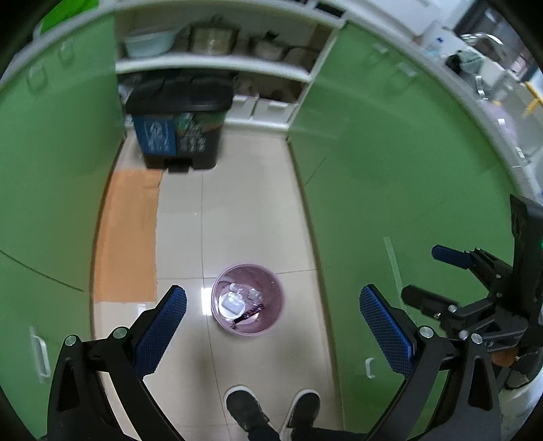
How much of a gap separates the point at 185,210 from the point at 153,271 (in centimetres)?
28.8

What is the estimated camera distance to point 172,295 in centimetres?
9.4

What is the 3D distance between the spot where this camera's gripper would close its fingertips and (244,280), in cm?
59.0

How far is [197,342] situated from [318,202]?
2.354 feet

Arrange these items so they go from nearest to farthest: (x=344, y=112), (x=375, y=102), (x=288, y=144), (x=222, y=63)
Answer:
(x=375, y=102), (x=344, y=112), (x=222, y=63), (x=288, y=144)

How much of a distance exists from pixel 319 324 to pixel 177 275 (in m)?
0.589

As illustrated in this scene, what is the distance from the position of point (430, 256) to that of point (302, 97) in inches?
36.47

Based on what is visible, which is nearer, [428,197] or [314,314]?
[428,197]

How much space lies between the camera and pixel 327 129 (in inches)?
28.99

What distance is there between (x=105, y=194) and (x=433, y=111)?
1191 mm

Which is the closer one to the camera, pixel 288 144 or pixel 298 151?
pixel 298 151

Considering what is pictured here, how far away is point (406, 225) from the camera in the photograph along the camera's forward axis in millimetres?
432

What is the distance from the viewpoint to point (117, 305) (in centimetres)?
57.4

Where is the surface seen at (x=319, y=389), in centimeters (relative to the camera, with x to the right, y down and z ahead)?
(18.5, 65.1, 65.2)

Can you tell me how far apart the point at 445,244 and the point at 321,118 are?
68.3 centimetres

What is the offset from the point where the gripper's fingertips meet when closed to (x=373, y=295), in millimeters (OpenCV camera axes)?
(51, -1, -35)

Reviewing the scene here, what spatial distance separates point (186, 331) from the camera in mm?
627

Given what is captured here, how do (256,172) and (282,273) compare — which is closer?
(282,273)

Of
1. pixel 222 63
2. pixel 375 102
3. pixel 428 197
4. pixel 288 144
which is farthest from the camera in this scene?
pixel 288 144

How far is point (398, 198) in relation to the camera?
0.452 m

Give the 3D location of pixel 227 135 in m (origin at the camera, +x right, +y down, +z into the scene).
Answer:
(-0.255, -0.519, 1.049)

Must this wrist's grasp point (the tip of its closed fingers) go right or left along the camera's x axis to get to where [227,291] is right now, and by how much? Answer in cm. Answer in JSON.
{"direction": "left", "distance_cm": 16.2}

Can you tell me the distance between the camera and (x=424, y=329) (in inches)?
2.51

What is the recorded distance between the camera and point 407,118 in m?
0.381

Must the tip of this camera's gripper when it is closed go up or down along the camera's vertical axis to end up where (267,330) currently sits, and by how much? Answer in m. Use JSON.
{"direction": "down", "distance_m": 0.240}

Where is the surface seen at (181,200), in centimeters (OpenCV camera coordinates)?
(-39.2, -12.5, 82.2)

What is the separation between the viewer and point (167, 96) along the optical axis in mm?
558
